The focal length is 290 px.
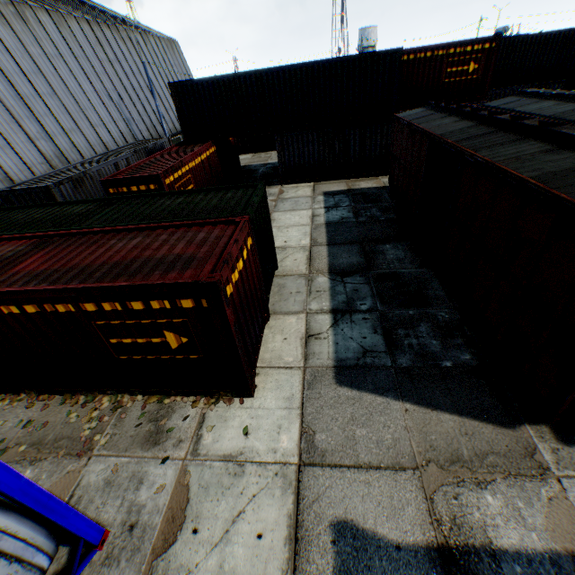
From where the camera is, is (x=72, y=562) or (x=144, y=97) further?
(x=144, y=97)

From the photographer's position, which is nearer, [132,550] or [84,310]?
[132,550]

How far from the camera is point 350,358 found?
21.8 feet

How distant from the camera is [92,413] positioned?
20.5 ft

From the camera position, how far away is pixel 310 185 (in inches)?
695

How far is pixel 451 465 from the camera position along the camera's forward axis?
467 cm

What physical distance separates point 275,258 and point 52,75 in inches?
894

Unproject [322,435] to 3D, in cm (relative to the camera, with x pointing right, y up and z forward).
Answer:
(66, -273, 531)

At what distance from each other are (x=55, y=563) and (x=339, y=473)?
4433mm

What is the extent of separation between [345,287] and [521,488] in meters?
5.75

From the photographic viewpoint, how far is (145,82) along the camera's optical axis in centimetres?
2962

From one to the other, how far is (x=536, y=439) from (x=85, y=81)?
32.2 metres

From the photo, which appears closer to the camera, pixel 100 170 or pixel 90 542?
pixel 90 542

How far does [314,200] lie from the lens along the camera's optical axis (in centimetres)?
1541

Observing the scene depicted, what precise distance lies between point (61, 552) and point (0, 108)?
22.1 m

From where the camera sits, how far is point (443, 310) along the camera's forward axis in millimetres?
7566

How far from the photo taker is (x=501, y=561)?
3.73 metres

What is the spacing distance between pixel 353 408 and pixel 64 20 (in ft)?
108

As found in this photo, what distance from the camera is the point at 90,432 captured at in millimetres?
5906

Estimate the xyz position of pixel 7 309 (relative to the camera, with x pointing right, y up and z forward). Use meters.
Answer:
(-5.13, -0.40, 5.27)

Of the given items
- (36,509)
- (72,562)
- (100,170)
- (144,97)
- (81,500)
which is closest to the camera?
(36,509)

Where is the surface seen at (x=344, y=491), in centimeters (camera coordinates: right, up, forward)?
(90, -324, 455)

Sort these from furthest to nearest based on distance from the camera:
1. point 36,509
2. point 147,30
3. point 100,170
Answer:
point 147,30 → point 100,170 → point 36,509
